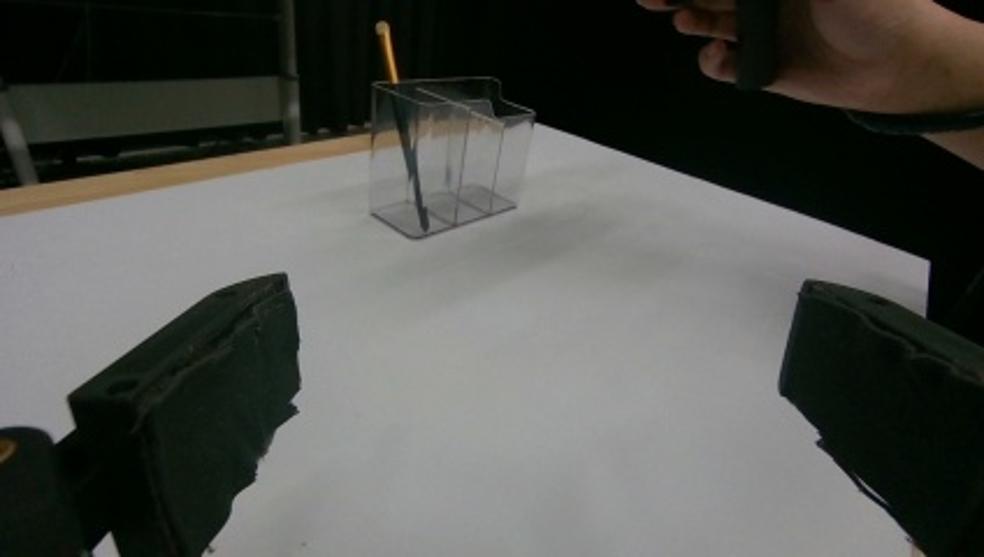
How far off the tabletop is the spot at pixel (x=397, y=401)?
0.0 cm

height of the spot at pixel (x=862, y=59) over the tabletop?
17.1 cm

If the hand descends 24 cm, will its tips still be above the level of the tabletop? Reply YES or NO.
NO

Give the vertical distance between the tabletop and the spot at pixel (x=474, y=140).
7.2 cm

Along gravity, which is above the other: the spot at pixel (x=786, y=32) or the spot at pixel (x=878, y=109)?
the spot at pixel (x=786, y=32)

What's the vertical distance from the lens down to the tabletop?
18.1 cm

